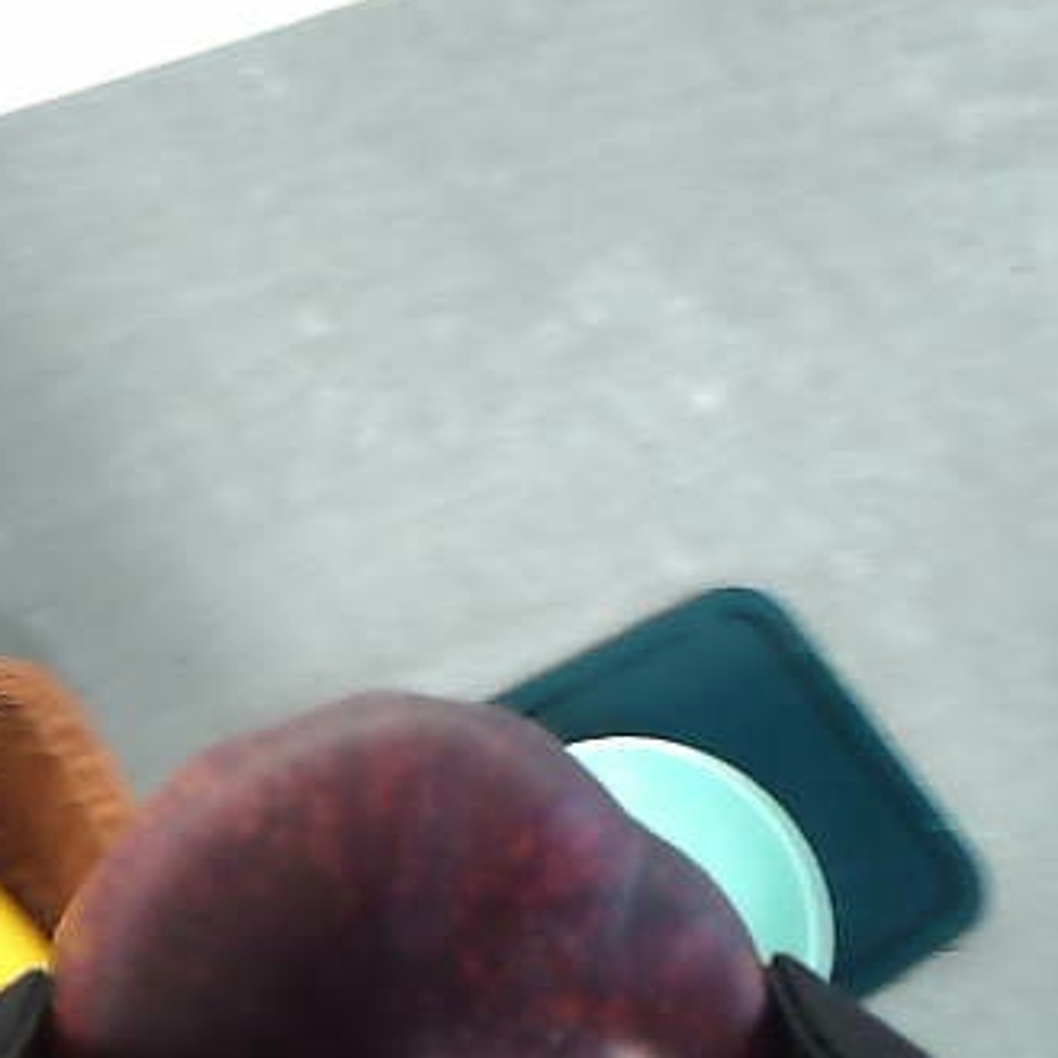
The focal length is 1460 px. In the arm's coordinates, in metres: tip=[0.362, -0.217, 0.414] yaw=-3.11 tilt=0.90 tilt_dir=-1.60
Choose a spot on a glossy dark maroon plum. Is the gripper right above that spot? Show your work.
Glossy dark maroon plum: pixel (410, 1056)
Going straight down, the gripper lands at: (428, 1005)
Offset right in the image ≈ -0.002 m
Offset up in the image ≈ -0.010 m
Image right, in the arm's axes = (cos(yaw), sin(yaw)) = (cos(-3.11), sin(-3.11)) = (-1.000, -0.032)
Image up, in the arm's axes = (-sin(yaw), cos(yaw)) = (0.032, -1.000)
Move = offset right × image right + offset up × image up = -0.002 × (-1.000, -0.032) + (-0.010) × (0.032, -1.000) = (0.002, 0.010) m
Target = tip + move = (0.362, -0.217) + (0.002, 0.010) = (0.364, -0.207) m
Length of the move = √(0.002² + 0.010²) = 0.010 m
Lined up (within 0.02 m)? 0.010 < 0.02, so yes
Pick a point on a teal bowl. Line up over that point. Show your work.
Teal bowl: pixel (731, 850)
Going straight down, the gripper lands at: (428, 1005)
Offset right in the image ≈ 0.136 m
Offset up in the image ≈ 0.167 m
Image right, in the arm's axes = (cos(yaw), sin(yaw)) = (cos(-3.11), sin(-3.11)) = (-1.000, -0.032)
Image up, in the arm's axes = (-sin(yaw), cos(yaw)) = (0.032, -1.000)
Move = offset right × image right + offset up × image up = 0.136 × (-1.000, -0.032) + 0.167 × (0.032, -1.000) = (-0.131, -0.171) m
Target = tip + move = (0.362, -0.217) + (-0.131, -0.171) = (0.231, -0.388) m
Length of the move = √((-0.131)² + (-0.171)²) = 0.215 m
Already lined up (within 0.02 m)? 0.215 ≥ 0.02, so no
